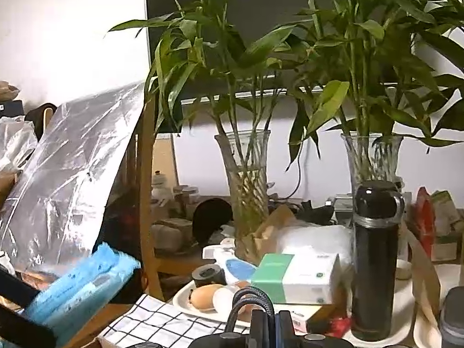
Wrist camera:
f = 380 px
The true width of the black flask @ (378, 206) is 2.4 in.
From the lens, the blue soft packet @ (64, 307) is about 8.5 in away.
The blue soft packet @ (64, 307) and the black flask @ (378, 206) sit about 15.8 in from each other.
